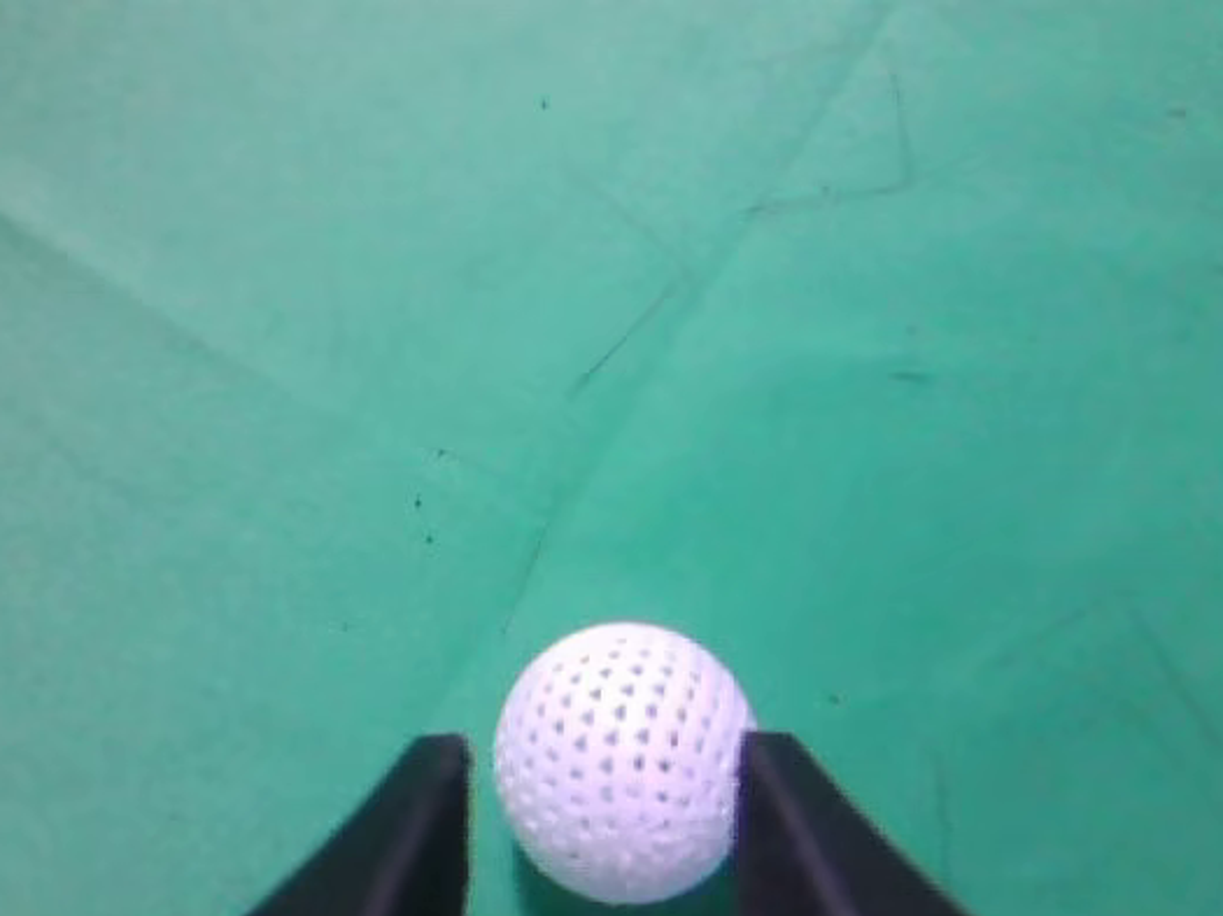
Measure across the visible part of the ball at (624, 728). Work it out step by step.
Actual span ≈ 3.9 cm
Edge pixels: (593, 898), (644, 625)
Span in pixels = √((644 - 593)² + (898 - 625)²) = 278 px
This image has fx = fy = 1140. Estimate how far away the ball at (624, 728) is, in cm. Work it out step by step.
Depth = focal length × actual span / span in pixels = 1140 × 3.9 / 278 = 16.0 cm
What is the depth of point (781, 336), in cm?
21.4
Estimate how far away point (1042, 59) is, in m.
0.225
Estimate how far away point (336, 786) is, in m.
0.198
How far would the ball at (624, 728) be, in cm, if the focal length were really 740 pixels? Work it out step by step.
Depth = focal length × actual span / span in pixels = 740 × 3.9 / 278 = 10.4 cm
